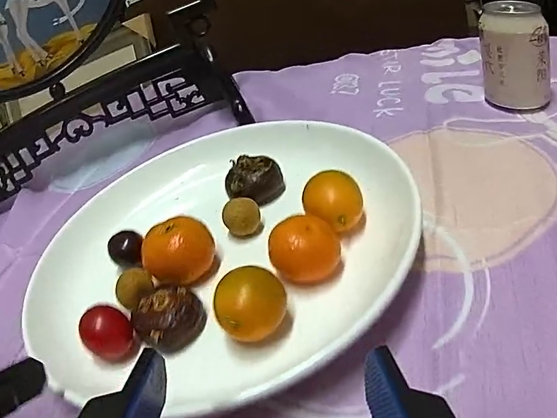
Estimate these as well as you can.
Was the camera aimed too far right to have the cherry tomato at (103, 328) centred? yes
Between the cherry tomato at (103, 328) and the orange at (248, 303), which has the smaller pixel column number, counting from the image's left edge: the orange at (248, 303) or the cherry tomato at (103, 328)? the cherry tomato
